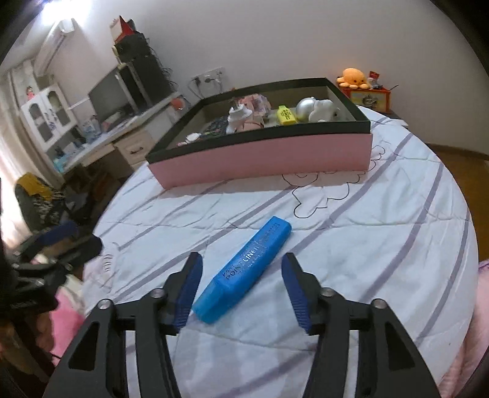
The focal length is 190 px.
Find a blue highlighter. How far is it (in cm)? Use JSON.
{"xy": [238, 275], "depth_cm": 13.1}
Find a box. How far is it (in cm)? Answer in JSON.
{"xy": [336, 145], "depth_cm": 16.6}
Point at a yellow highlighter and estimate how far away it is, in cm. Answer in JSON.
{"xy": [286, 118], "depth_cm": 24.9}
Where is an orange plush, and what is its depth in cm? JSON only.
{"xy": [354, 78], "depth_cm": 73.0}
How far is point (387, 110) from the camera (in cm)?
79.1
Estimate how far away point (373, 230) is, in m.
0.127
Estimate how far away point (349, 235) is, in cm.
13.3
